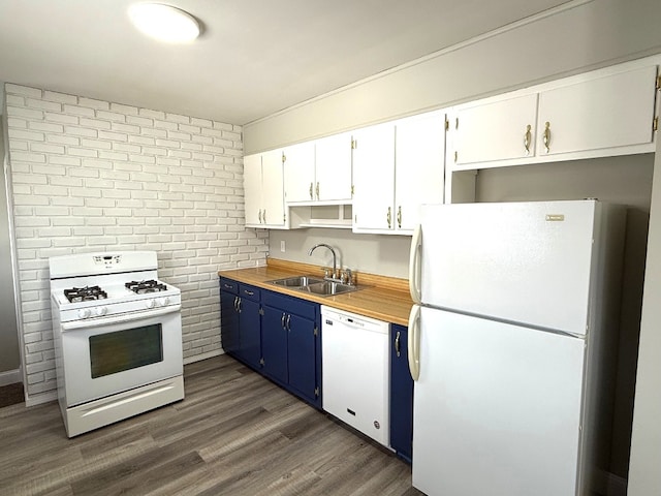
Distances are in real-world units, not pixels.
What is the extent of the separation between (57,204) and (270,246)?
6.66 ft

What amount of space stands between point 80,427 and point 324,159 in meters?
2.62

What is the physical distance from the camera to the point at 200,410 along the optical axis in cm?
288

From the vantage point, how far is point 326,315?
8.52ft

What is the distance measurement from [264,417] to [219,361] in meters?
1.28

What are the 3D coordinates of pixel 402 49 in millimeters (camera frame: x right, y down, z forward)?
(443, -1226, 2258)

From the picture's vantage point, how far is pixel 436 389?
1.84 m

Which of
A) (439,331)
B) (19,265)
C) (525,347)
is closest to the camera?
(525,347)

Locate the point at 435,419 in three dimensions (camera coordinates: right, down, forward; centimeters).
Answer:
(53, 87, 186)

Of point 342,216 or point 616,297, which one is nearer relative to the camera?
point 616,297

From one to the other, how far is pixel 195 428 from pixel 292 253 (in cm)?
189

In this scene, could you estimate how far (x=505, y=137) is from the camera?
194cm

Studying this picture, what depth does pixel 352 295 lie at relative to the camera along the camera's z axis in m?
2.73

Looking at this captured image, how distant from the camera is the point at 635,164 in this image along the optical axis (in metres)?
1.73

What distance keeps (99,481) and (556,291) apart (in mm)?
2604

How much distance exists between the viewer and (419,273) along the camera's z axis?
73.7 inches

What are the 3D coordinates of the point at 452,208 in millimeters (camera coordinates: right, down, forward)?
(577, -188, 1727)

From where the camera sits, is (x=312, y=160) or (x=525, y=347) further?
(x=312, y=160)

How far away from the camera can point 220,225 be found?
393cm

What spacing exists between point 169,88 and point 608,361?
11.0 ft

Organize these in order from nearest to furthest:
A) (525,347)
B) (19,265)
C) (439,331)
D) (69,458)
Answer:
(525,347), (439,331), (69,458), (19,265)

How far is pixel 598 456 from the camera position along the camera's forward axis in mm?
1726
